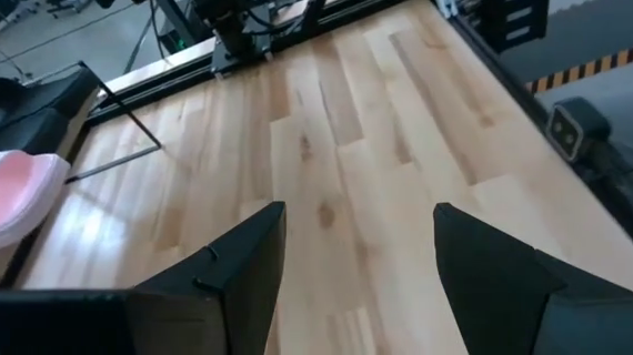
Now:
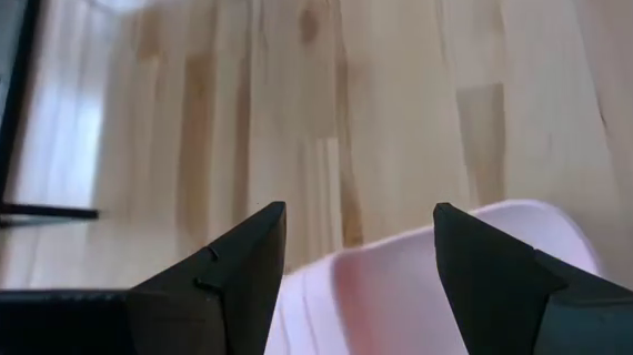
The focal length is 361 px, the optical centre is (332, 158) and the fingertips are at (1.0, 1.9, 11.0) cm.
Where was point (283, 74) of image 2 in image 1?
[307, 255]
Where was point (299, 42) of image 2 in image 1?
[319, 227]
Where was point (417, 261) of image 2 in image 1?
out of view
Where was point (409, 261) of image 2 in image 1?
out of view
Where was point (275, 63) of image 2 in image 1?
[299, 246]
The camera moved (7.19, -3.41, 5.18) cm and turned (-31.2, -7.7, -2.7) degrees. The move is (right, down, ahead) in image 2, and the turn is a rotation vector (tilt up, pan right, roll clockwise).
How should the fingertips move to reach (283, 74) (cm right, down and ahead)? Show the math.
Same point in image 1: (307, 255)
Lens distortion: small
Without the rotation = (307, 255) rotated by (31.2, 7.7, 2.7) degrees = (357, 53)
Parallax in x = 357 - 283 = 74 px
Pixels from centre = 357 - 332 = 25 px
Depth = (focal length × move right - pixels from centre × move ahead) / parallax = (361 × 7.19 - 25 × 5.18) / 74 = (2595.59 - 129.5) / 74 = 2466.09 / 74 = 33.3 cm
Right of the camera = (x - centre x) × depth / focal length = (283 - 332) × 33.3 / 361 = -4.5 cm
Down from the camera = (y - centre y) × depth / focal length = (74 - 158) × 33.3 / 361 = -7.7 cm
Offset = (right, down, depth) - fingertips = (-4.5, -7.7, 33.3) - (1.0, 1.9, 11.0) = (-5.5, -9.6, 22.3) cm
Would the fingertips close on that exact spot? no
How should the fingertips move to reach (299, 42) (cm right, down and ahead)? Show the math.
Same point in image 1: (319, 227)
Lens distortion: small
Without the rotation = (319, 227) rotated by (31.2, 7.7, 2.7) degrees = (371, 24)
Parallax in x = 371 - 299 = 72 px
Pixels from centre = 371 - 332 = 39 px
Depth = (focal length × move right - pixels from centre × move ahead) / parallax = (361 × 7.19 - 39 × 5.18) / 72 = (2595.59 - 202.02) / 72 = 2393.57 / 72 = 33.2 cm
Right of the camera = (x - centre x) × depth / focal length = (299 - 332) × 33.2 / 361 = -3.0 cm
Down from the camera = (y - centre y) × depth / focal length = (42 - 158) × 33.2 / 361 = -10.7 cm
Offset = (right, down, depth) - fingertips = (-3.0, -10.7, 33.2) - (1.0, 1.9, 11.0) = (-4.0, -12.6, 22.2) cm
Would the fingertips close on that exact spot? no
